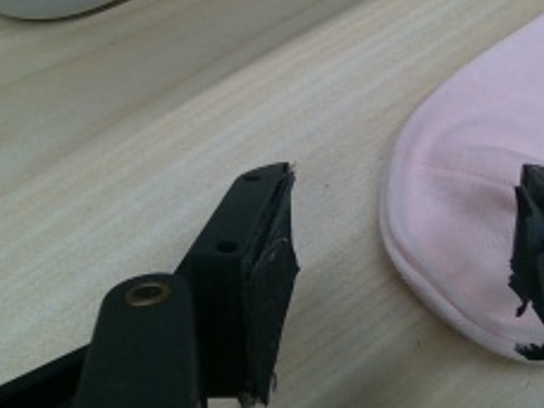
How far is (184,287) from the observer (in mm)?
73

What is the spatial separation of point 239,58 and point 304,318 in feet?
0.251

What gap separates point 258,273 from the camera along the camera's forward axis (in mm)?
78

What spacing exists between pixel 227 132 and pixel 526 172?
7.8 cm

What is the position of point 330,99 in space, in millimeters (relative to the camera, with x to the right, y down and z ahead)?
(16, -29, 143)

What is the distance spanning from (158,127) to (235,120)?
0.065 ft

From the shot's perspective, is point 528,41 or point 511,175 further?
point 528,41

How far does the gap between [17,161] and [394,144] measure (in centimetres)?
9.6

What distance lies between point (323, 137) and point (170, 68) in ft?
0.158

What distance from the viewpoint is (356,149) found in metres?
0.135

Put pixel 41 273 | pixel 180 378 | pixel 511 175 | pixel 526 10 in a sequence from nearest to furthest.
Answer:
pixel 180 378
pixel 511 175
pixel 41 273
pixel 526 10

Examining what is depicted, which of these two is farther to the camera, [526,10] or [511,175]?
[526,10]

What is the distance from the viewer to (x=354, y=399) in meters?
0.110

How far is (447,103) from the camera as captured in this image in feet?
0.402

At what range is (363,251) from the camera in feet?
0.405

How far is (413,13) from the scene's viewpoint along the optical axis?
0.504 ft

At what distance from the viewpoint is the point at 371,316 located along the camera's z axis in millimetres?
117

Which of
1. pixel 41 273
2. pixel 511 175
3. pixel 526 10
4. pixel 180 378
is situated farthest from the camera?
pixel 526 10

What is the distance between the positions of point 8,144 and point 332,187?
8.3 cm

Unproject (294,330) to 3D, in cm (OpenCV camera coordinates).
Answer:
(0.5, 2.8, 11.7)

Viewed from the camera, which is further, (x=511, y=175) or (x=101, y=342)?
(x=511, y=175)

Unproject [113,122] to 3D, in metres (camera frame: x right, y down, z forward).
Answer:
(-0.041, -0.022, 0.144)

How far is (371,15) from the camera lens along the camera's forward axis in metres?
0.154
